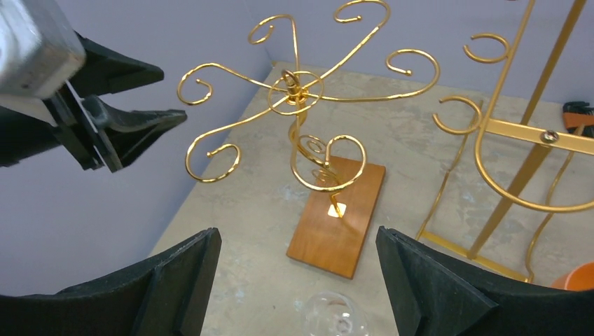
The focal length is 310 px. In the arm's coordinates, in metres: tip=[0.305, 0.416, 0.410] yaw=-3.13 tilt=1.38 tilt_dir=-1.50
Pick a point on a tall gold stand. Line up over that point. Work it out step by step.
Tall gold stand: at (547, 140)
Going straight down, the gripper lands at: (372, 316)
Offset right in the picture ≈ 0.150 m
Offset up in the picture ≈ 0.065 m
Picture right, in the arm's axes = (cos(yaw), sin(yaw)) = (cos(-3.13), sin(-3.13)) = (-1.000, -0.012)
Picture up, in the arm's axes = (-sin(yaw), cos(yaw)) = (0.012, -1.000)
Move = offset right × picture right + offset up × picture up = 0.150 × (-1.000, -0.012) + 0.065 × (0.012, -1.000) = (-0.149, -0.067) m
Target = tip + move = (0.305, 0.416) + (-0.149, -0.067) = (0.156, 0.349) m
Distance to move = √((-0.149)² + (-0.067)²) = 0.163 m
Already lined up (within 0.02 m)? 0.163 ≥ 0.02, so no
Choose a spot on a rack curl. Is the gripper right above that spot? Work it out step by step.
Rack curl: at (300, 98)
Going straight down, the gripper lands at: (372, 316)
Offset right in the picture ≈ -0.022 m
Offset up in the picture ≈ 0.161 m
Picture right, in the arm's axes = (cos(yaw), sin(yaw)) = (cos(-3.13), sin(-3.13)) = (-1.000, -0.012)
Picture up, in the arm's axes = (-sin(yaw), cos(yaw)) = (0.012, -1.000)
Move = offset right × picture right + offset up × picture up = -0.022 × (-1.000, -0.012) + 0.161 × (0.012, -1.000) = (0.024, -0.161) m
Target = tip + move = (0.305, 0.416) + (0.024, -0.161) = (0.329, 0.255) m
Distance to move = √(0.024² + (-0.161)²) = 0.163 m
Lined up (within 0.02 m)? 0.163 ≥ 0.02, so no
